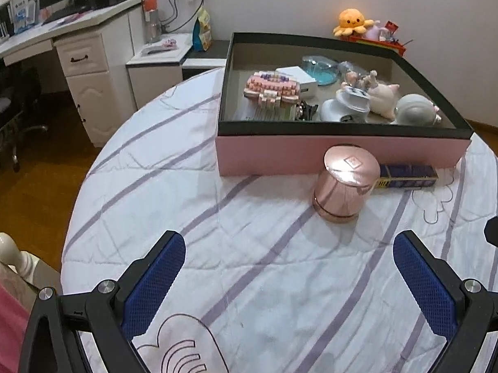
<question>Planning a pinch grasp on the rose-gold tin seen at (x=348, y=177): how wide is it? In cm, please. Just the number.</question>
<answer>4.1</answer>
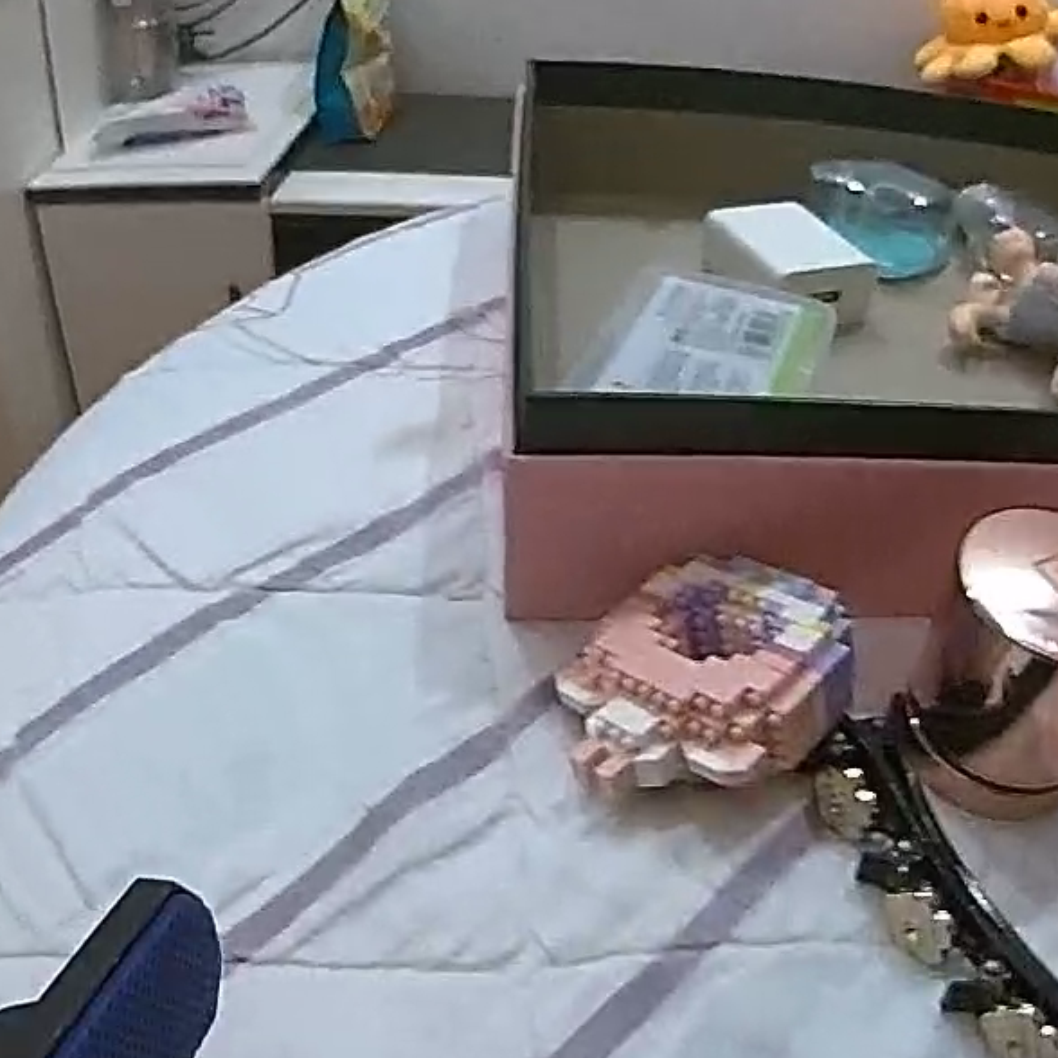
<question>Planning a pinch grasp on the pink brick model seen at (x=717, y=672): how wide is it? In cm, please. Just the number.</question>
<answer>6.1</answer>
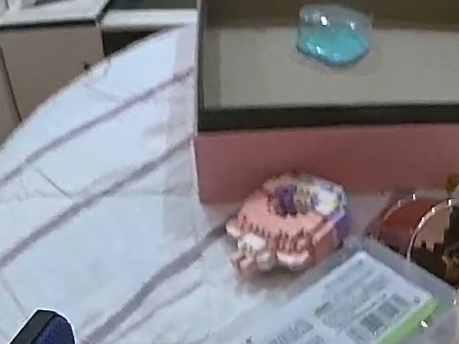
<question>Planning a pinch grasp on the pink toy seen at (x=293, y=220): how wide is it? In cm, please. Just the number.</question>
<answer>6.1</answer>
